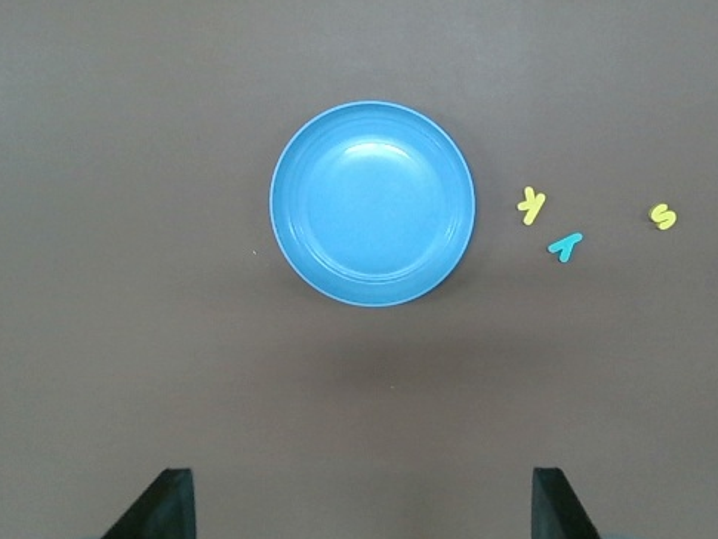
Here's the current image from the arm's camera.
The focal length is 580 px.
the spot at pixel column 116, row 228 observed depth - 61.5cm
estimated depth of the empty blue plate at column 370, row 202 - 56.9cm
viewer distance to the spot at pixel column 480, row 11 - 52.4cm
